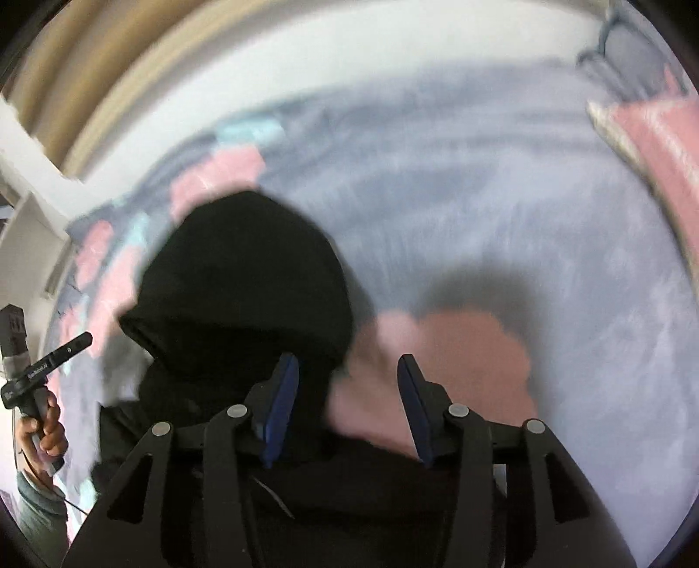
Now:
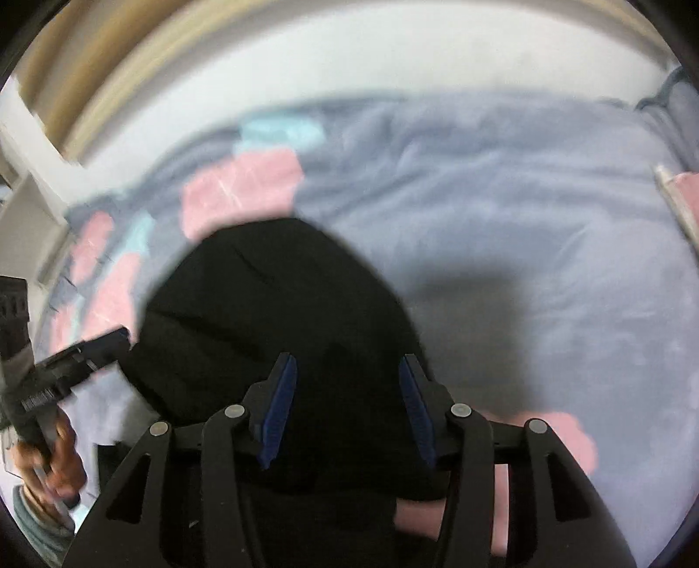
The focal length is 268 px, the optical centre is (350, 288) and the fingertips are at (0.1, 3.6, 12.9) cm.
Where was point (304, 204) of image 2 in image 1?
[266, 183]
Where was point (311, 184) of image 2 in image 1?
[271, 167]
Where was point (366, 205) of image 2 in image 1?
[312, 176]
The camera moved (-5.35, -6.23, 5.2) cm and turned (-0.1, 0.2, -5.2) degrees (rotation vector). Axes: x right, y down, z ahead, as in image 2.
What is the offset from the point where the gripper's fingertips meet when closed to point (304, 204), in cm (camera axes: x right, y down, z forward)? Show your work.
Match in image 1: (266, 183)
Lens distortion: too large to triangulate
Estimated depth ≈ 28.7 cm
Right of the camera ≈ -5.1 cm
Down from the camera ≈ -9.4 cm
Offset = (right, down, depth) - fingertips = (-5.1, -9.4, 28.7) - (0.1, 3.6, 12.9) = (-5.2, -13.0, 15.8) cm
Would the fingertips close on that exact spot? no
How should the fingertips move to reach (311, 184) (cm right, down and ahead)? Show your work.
Match in image 1: (271, 167)
Lens distortion: too large to triangulate
Estimated depth ≈ 29.7 cm
Right of the camera ≈ -4.6 cm
Down from the camera ≈ -12.4 cm
Offset = (right, down, depth) - fingertips = (-4.6, -12.4, 29.7) - (0.1, 3.6, 12.9) = (-4.7, -16.0, 16.8) cm
Would the fingertips close on that exact spot? no
